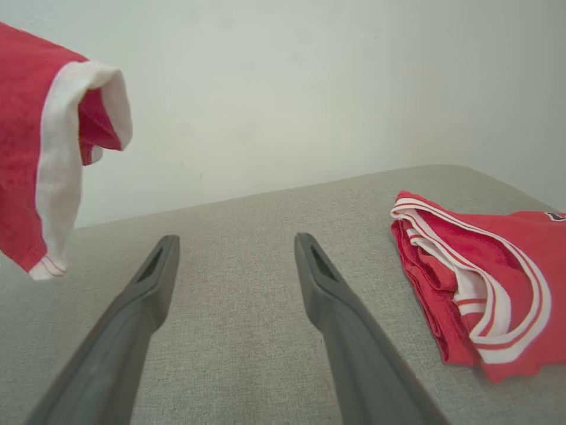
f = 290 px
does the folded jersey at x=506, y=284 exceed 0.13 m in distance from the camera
Yes
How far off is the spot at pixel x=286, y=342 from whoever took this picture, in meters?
Around 0.221 m.
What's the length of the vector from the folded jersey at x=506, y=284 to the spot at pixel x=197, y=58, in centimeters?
About 56.1 cm.
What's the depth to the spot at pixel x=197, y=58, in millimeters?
The camera is 532 mm from the spot at pixel x=197, y=58.
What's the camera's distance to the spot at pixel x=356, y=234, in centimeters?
Roughly 33.1 cm from the viewpoint.
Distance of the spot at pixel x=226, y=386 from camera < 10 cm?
No
